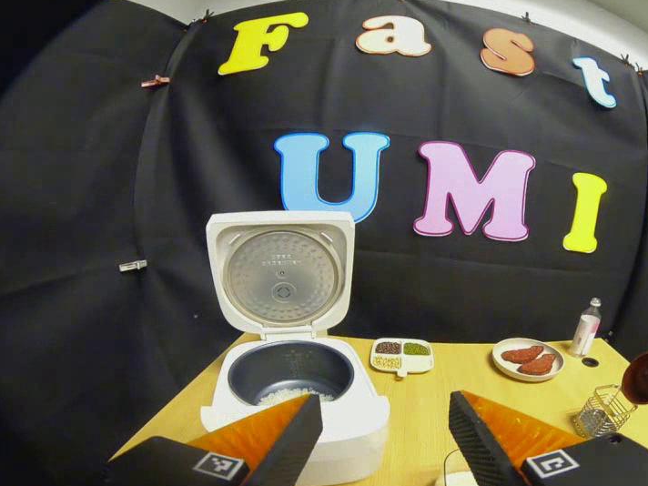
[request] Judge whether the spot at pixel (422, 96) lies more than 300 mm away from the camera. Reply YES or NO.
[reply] YES
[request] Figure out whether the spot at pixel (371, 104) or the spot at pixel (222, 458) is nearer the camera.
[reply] The spot at pixel (222, 458)
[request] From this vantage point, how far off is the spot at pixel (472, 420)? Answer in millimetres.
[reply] Approx. 91 mm
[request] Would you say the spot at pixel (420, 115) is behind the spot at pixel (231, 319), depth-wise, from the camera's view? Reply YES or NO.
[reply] YES
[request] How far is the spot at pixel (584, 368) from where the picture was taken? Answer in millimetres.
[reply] Approx. 474 mm
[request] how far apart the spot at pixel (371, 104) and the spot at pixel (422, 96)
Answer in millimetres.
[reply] Approx. 148 mm
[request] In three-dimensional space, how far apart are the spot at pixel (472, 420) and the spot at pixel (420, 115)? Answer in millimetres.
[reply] Approx. 823 mm
